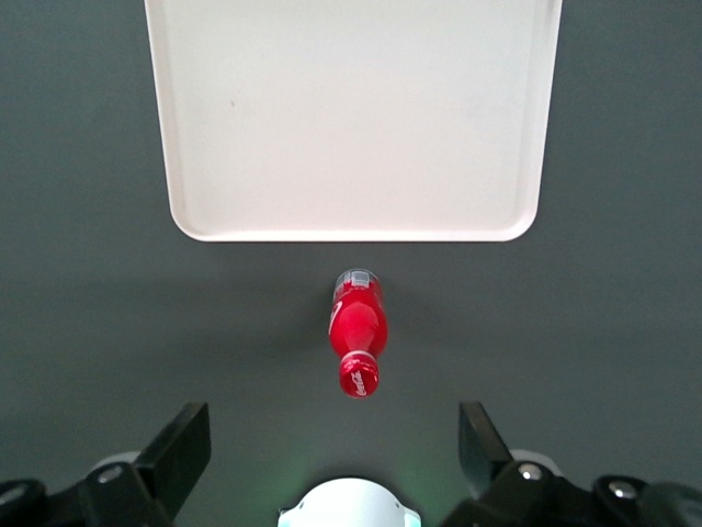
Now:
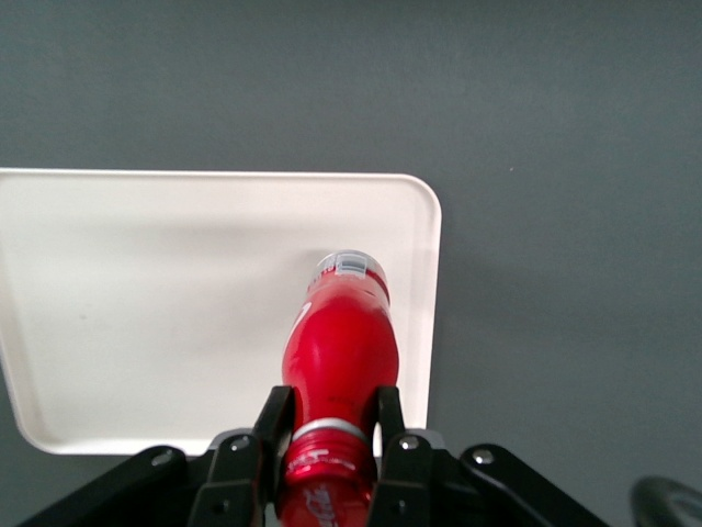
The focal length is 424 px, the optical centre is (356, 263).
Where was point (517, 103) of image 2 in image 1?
out of view
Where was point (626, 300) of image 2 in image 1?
out of view
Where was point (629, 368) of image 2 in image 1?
out of view
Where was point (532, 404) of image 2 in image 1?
[627, 196]
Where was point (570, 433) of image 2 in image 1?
[660, 227]
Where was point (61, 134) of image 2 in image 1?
out of view
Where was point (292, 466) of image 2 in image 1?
moved
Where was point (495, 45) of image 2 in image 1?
out of view
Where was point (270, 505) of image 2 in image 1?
on the gripper
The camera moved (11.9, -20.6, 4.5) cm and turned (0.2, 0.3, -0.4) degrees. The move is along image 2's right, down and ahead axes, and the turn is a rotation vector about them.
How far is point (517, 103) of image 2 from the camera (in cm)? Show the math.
Same point in image 1: out of view, so can't triangulate
Depth by eye ≈ 33.1 cm
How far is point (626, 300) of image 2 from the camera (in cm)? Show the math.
Same point in image 1: out of view, so can't triangulate
Depth by eye ≈ 38.0 cm
